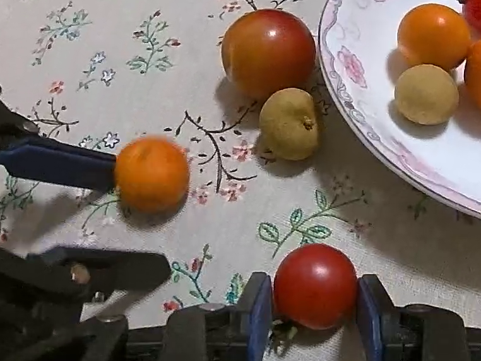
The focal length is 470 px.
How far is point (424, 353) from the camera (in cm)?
8.0
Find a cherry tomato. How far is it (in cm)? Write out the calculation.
Pixel: (315, 286)
Edges: (313, 330), (317, 244)
Size in the image = √((317 - 313)² + (330 - 244)²) = 86 px
True size ≈ 2.7 cm
Depth = focal length × true size / size in the image = 470 × 2.7 / 86 = 14.8 cm
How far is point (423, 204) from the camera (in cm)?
18.8
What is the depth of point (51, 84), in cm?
24.8
